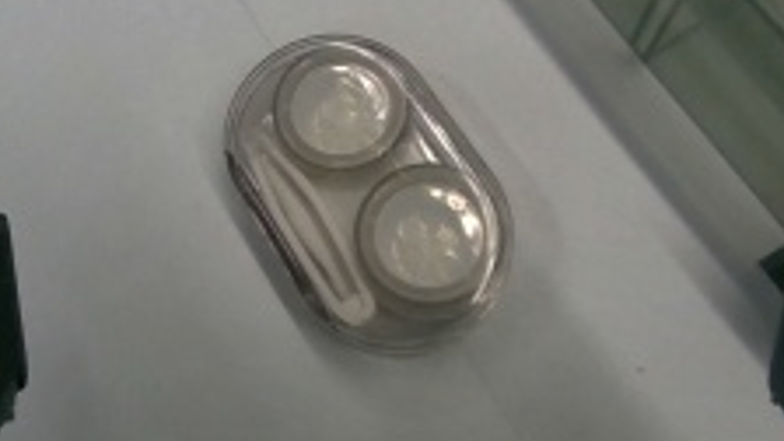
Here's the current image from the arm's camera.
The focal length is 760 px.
- Length of the case (inches)?
- ~2.4 in
- Planning a pinch grasp on the case: how wide is it (inches)?
- ~1.6 in
